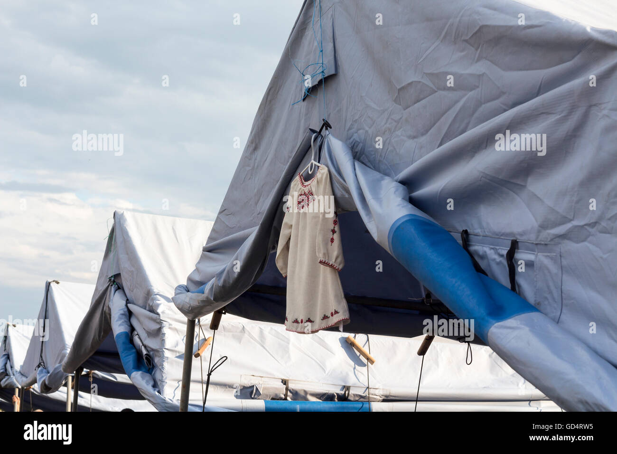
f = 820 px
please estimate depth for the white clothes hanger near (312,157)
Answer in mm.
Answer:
4285mm
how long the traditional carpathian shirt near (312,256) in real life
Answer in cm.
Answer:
83.0cm
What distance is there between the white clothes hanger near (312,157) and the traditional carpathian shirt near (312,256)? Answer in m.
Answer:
0.523m
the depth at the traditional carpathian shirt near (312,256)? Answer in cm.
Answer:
417.0cm
